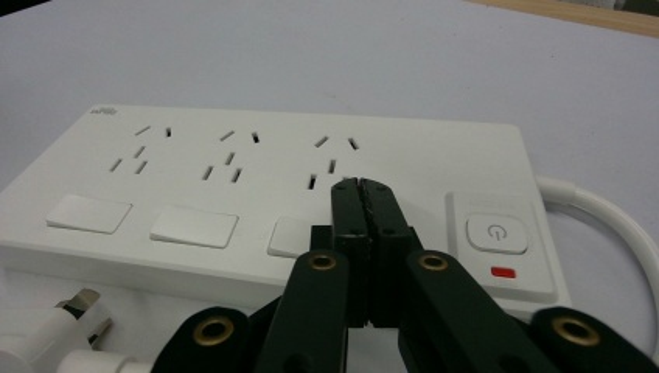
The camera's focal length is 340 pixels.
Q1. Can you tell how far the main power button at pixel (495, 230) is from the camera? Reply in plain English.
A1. The distance from the camera to the main power button at pixel (495, 230) is 107 millimetres.

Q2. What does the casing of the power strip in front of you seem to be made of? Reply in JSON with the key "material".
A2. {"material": "plastic"}

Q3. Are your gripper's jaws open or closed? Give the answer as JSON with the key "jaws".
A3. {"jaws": "closed"}

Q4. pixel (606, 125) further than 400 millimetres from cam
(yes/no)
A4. no

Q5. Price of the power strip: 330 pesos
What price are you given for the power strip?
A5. 330 pesos

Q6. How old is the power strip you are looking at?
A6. I can't tell its age from the photo.

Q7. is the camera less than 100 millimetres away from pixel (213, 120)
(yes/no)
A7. no

